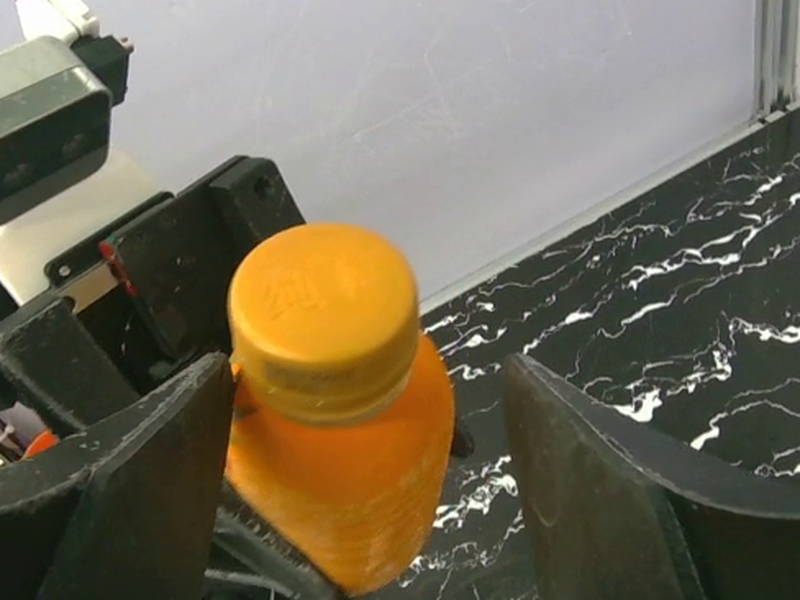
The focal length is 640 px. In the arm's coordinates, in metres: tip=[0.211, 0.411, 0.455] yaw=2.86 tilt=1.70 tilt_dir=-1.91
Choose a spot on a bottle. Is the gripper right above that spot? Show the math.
Bottle: at (341, 428)
Where the gripper would land: (361, 367)
Error right in the image ~ -0.004 m
Error up in the image ~ -0.015 m
Image right, in the arm's axes = (cos(yaw), sin(yaw)) = (cos(2.86), sin(2.86)) = (-0.961, 0.278)
Image up, in the arm's axes = (-sin(yaw), cos(yaw)) = (-0.278, -0.961)
Move = error right * image right + error up * image up = -0.004 * (-0.961, 0.278) + (-0.015) * (-0.278, -0.961) = (0.008, 0.013) m
Target = tip + move = (0.211, 0.411) + (0.008, 0.013) = (0.219, 0.424) m
Length of the move = sqrt(0.008**2 + 0.013**2) = 0.015 m
Lined up (within 0.02 m)? 0.015 < 0.02, so yes
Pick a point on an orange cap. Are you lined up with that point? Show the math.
Orange cap: at (323, 317)
Where the gripper would land: (361, 367)
Error right in the image ~ 0.004 m
Error up in the image ~ -0.009 m, ignoring height (the point only appears above the landing spot because of the viewpoint)
Image right, in the arm's axes = (cos(yaw), sin(yaw)) = (cos(2.86), sin(2.86)) = (-0.961, 0.278)
Image up, in the arm's axes = (-sin(yaw), cos(yaw)) = (-0.278, -0.961)
Move = error right * image right + error up * image up = 0.004 * (-0.961, 0.278) + (-0.009) * (-0.278, -0.961) = (-0.001, 0.010) m
Target = tip + move = (0.211, 0.411) + (-0.001, 0.010) = (0.210, 0.421) m
Length of the move = sqrt((-0.001)**2 + 0.010**2) = 0.010 m
Lined up (within 0.02 m)? 0.010 < 0.02, so yes
